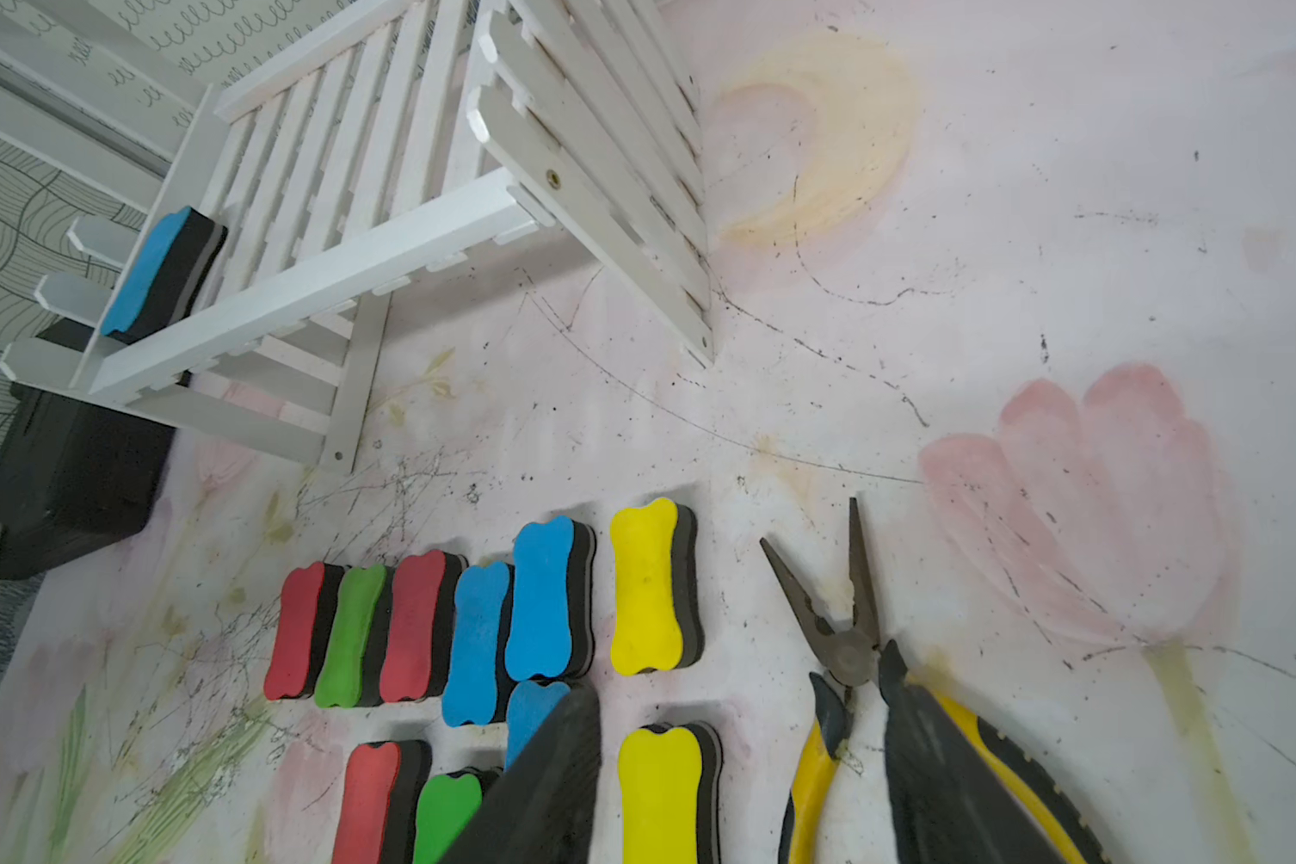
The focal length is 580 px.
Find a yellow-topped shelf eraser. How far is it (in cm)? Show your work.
Location: (655, 634)
Opposite edges: (615, 586), (695, 586)
Apparent size = 695 - 615 = 80 px
Real size ≈ 3.7 cm
Distance = focal length * real size / apparent size = 580 * 3.7 / 80 = 26.8 cm
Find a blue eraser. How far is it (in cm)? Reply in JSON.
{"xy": [478, 685], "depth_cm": 28.4}
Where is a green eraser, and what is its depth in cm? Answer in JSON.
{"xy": [351, 674], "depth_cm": 31.9}
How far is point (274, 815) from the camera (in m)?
0.332
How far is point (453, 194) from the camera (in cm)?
21.7
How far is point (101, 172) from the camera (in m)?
0.322
